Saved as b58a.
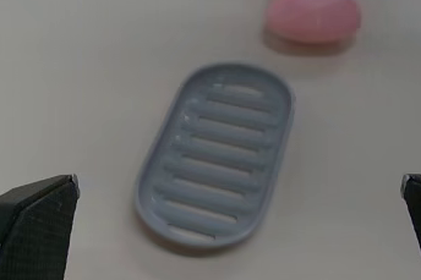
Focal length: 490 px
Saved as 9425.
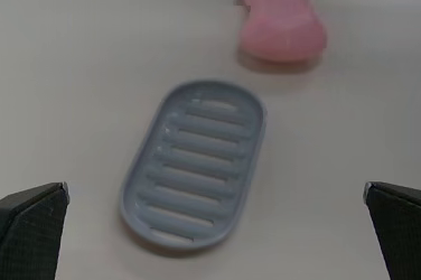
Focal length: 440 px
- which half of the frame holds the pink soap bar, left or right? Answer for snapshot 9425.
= right
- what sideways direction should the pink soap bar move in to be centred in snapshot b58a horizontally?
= left
